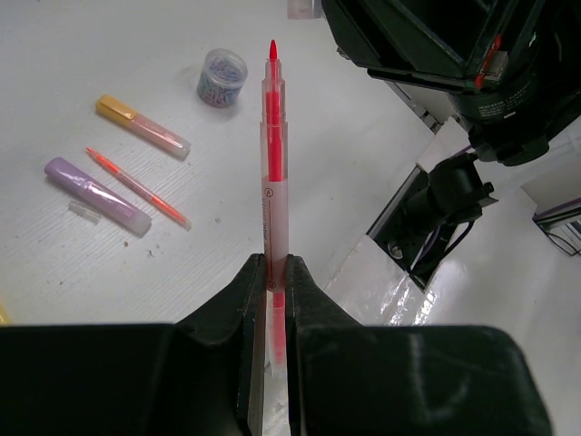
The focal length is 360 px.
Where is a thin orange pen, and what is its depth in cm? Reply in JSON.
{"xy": [122, 176], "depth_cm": 40.7}
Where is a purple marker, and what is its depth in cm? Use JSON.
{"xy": [59, 170], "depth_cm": 36.9}
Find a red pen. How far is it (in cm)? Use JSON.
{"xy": [273, 126], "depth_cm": 12.2}
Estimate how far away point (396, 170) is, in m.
0.618
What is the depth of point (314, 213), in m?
0.510
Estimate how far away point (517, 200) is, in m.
0.742
